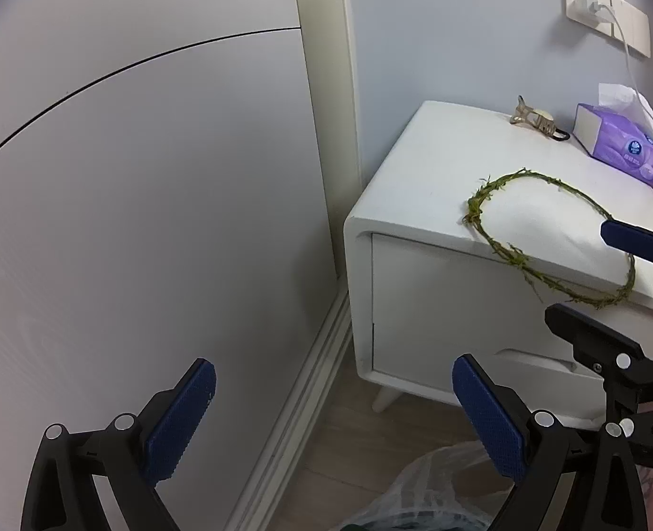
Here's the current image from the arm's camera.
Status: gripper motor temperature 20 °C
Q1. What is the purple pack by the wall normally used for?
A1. Dispensing tissues

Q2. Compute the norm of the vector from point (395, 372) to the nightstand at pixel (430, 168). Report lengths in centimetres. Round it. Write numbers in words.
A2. twenty-four centimetres

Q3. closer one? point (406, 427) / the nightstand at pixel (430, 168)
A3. the nightstand at pixel (430, 168)

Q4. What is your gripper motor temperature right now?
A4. My gripper motor temperature is 20 °C.

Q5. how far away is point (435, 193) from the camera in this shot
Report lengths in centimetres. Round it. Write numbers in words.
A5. twenty centimetres

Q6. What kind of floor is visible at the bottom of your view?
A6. Light wood-look flooring

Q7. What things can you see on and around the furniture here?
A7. Green twiggy ring, tissue pack, hair clip, plastic bag

